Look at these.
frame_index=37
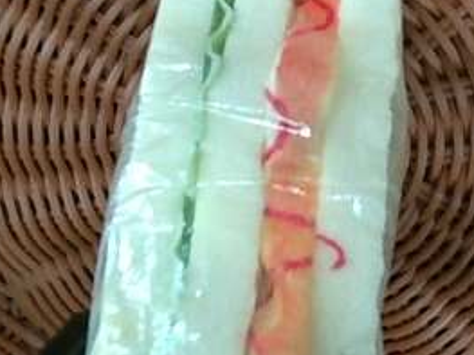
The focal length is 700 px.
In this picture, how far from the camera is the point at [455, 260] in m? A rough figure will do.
0.20
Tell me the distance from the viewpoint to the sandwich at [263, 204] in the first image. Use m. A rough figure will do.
0.12
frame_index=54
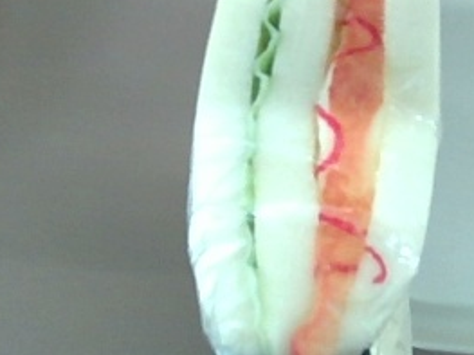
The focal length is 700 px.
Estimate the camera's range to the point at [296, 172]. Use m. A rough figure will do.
0.12
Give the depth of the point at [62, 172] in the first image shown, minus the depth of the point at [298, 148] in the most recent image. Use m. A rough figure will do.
0.09
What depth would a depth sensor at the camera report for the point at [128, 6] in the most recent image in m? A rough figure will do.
0.30
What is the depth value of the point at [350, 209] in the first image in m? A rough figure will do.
0.12
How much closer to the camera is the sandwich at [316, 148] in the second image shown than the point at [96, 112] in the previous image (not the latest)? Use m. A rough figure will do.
0.08
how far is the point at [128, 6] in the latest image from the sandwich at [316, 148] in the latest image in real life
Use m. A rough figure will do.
0.20
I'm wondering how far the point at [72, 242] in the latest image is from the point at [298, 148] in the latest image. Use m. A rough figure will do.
0.26
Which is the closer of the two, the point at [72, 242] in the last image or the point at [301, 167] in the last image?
point at [301, 167] in the last image
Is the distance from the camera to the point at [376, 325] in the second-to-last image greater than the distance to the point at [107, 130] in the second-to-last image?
no
